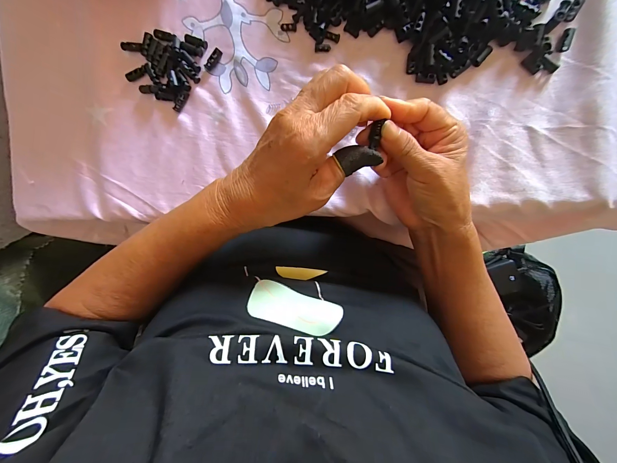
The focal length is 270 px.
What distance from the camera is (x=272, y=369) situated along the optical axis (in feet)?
0.600

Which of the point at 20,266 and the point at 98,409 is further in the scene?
the point at 20,266

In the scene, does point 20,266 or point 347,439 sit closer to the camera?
point 347,439

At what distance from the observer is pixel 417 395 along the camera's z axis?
7.35 inches

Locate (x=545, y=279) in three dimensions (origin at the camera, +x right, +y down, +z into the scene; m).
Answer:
(0.495, 0.100, 0.564)

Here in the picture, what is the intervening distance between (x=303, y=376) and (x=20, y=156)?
435mm

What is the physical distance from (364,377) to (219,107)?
0.993ft

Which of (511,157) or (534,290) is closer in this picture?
(511,157)

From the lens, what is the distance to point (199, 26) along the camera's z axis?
1.000ft

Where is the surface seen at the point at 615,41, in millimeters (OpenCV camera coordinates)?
(282, -174, 248)

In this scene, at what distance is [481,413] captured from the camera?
19.0cm

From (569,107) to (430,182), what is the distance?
0.582ft

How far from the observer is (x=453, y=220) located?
0.768 ft

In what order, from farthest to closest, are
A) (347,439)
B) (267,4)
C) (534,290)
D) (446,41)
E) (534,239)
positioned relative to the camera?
(534,290), (534,239), (267,4), (446,41), (347,439)

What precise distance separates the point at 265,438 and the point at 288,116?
0.193 metres

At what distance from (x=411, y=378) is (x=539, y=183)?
0.750 feet

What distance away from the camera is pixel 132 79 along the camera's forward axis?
1.024 feet

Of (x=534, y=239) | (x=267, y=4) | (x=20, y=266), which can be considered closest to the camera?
(x=267, y=4)

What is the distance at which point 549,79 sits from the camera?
264 millimetres

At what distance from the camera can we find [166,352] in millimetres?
181

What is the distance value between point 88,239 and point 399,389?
465 mm

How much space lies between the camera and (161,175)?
31.9 centimetres

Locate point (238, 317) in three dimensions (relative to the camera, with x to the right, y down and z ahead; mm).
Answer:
(-54, 67, 210)
